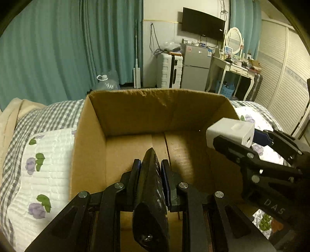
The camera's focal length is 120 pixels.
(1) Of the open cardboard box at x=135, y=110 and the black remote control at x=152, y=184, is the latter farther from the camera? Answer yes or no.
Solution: no
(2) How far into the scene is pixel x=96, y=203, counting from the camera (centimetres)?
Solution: about 6.3 centimetres
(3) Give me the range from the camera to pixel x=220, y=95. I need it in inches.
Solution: about 6.5 inches
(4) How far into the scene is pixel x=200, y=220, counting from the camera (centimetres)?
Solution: about 4.5 centimetres
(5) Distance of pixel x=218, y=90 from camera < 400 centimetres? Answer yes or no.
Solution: yes
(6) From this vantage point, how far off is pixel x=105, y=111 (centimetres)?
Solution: about 15.8 centimetres
